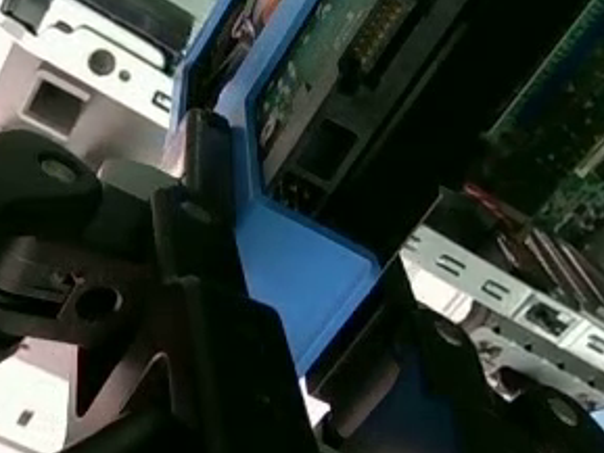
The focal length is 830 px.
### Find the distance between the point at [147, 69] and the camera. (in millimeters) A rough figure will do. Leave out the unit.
282

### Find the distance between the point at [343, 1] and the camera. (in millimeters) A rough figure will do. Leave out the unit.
145

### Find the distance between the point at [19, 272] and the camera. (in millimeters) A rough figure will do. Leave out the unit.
101

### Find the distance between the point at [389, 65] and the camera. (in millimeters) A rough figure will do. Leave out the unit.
132

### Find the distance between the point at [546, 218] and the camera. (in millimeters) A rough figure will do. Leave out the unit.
500

